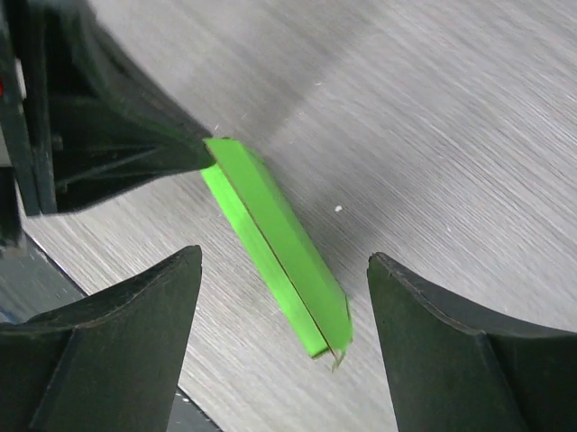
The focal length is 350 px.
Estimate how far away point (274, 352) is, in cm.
27.1
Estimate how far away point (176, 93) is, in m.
0.28
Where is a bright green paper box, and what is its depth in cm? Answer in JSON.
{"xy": [311, 299], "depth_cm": 16.9}
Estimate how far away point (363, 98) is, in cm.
26.3
